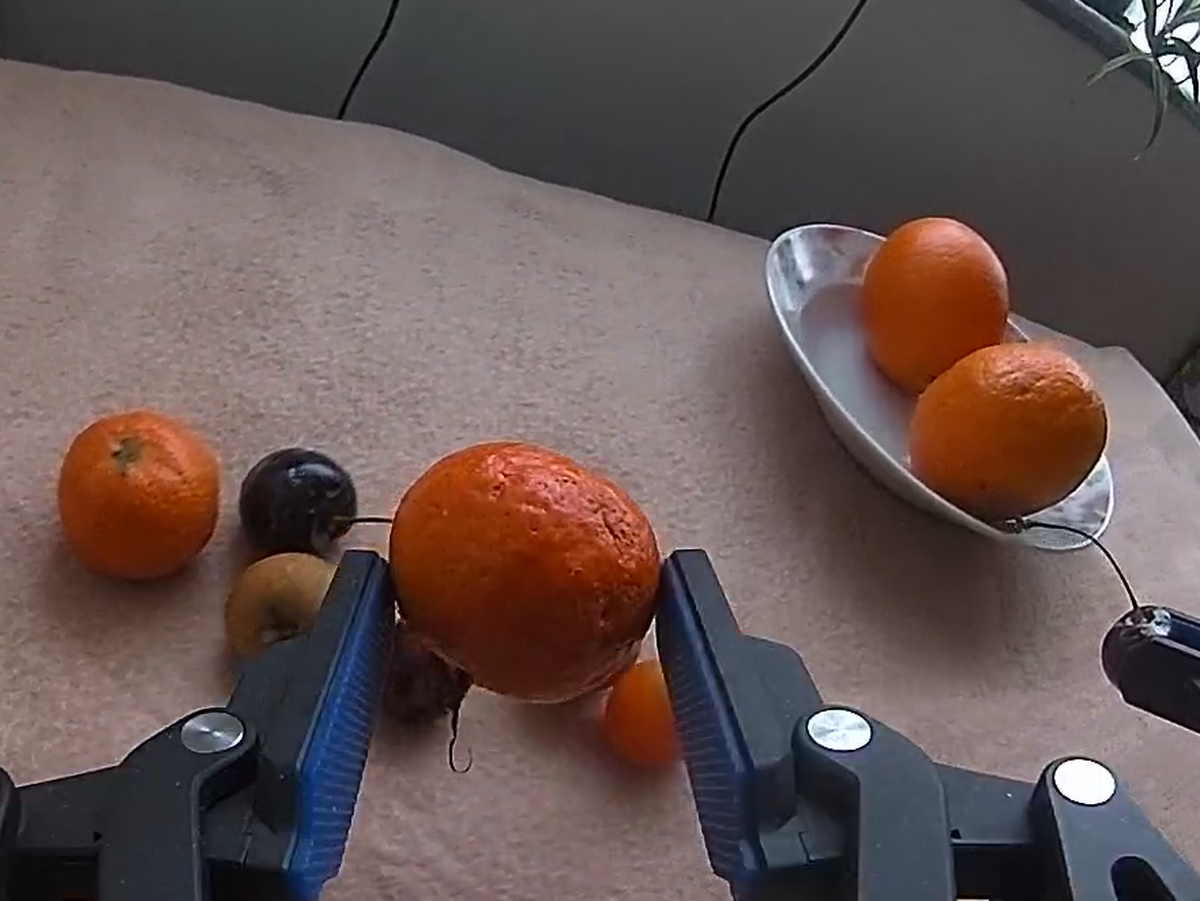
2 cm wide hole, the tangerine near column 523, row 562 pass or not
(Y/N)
N
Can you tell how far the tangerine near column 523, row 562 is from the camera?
10 cm from the camera.
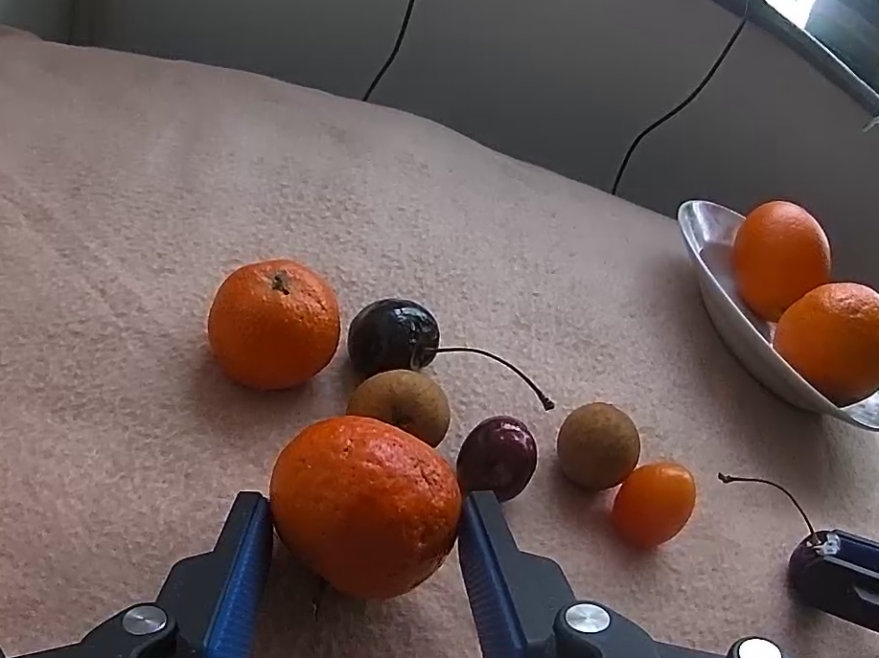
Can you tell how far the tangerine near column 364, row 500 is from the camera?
10 cm from the camera.
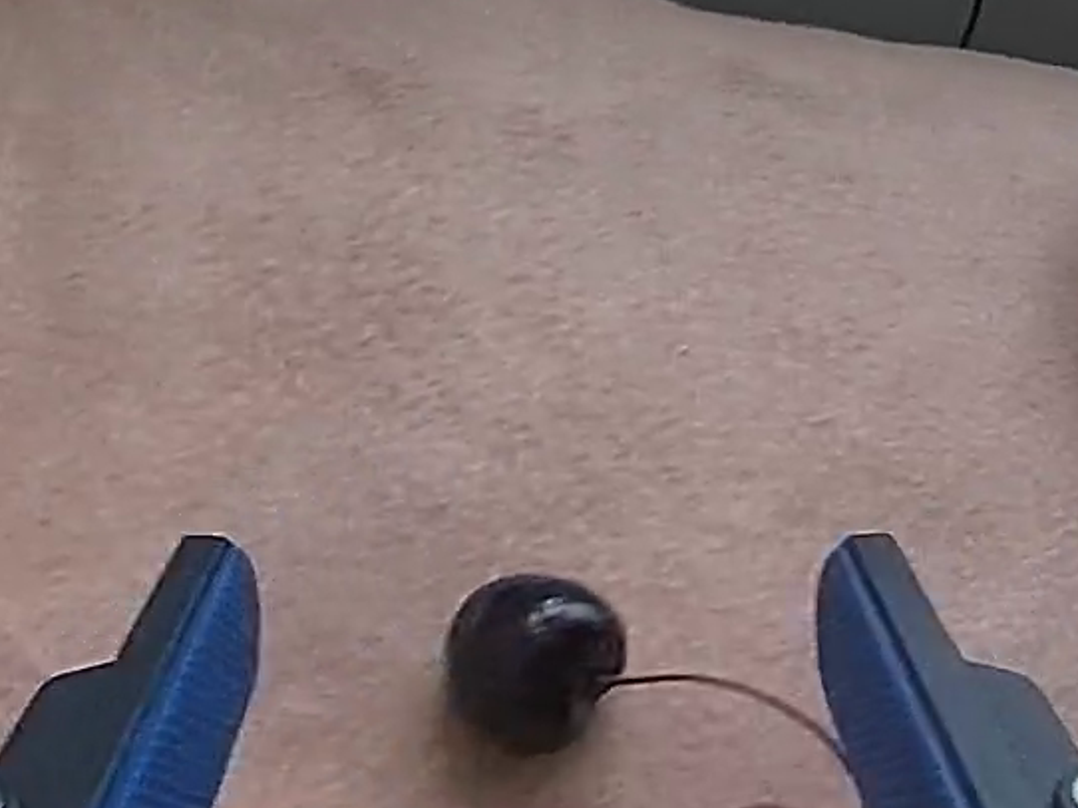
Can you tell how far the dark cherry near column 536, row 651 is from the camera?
17 cm from the camera.
